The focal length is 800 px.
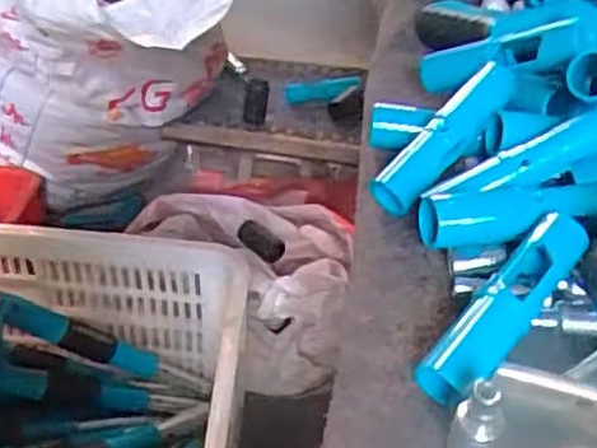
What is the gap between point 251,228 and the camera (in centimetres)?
112.5

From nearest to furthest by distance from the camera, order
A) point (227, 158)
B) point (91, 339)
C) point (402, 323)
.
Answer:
1. point (402, 323)
2. point (91, 339)
3. point (227, 158)

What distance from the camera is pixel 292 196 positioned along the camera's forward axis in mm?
1143

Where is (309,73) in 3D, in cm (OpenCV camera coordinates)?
(2.0, -26.1, 138.2)

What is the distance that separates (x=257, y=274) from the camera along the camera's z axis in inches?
40.12

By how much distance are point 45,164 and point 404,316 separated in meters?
0.913

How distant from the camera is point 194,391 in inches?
37.63

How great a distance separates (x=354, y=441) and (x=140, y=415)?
581 millimetres

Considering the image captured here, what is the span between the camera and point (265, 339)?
3.304ft

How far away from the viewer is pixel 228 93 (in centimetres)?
127.7

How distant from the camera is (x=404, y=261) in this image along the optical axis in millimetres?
476

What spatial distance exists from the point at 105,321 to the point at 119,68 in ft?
1.133

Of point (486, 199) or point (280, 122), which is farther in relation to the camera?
point (280, 122)

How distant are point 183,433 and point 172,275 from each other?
0.173 m

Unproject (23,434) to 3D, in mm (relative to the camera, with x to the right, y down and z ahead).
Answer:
(-299, 229, 874)

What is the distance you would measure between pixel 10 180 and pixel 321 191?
494mm

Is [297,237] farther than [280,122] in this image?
No

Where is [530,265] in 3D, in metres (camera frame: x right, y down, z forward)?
(0.127, 0.023, 0.434)

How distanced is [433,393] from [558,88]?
244mm

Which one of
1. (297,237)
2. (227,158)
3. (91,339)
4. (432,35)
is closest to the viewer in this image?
(432,35)

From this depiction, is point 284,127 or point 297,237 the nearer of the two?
point 297,237

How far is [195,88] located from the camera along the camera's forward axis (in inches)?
46.51

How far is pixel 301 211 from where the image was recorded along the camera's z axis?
1.102 metres
